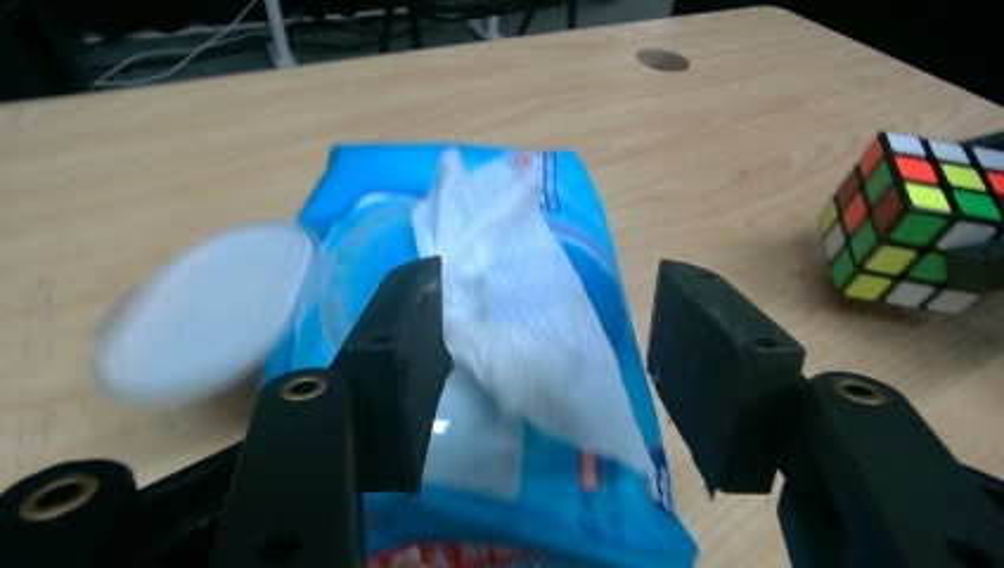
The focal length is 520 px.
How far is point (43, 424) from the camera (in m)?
0.196
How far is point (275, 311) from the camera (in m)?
0.158
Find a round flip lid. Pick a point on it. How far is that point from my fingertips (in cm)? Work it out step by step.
Where the fingertips would meet: at (546, 318), depth ≈ 11.4 cm
Round flip lid: at (202, 311), depth ≈ 16.5 cm
Forward = object depth − fingertip depth = 16.5 − 11.4 = 5.1 cm
Right of the fingertips ≈ -10.6 cm
Down from the fingertips ≈ 0.1 cm
Total distance = √(forward² + right² + down²) = √(5.1² + (-10.6)² + 0.1²) = 11.8 cm
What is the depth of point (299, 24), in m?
1.911
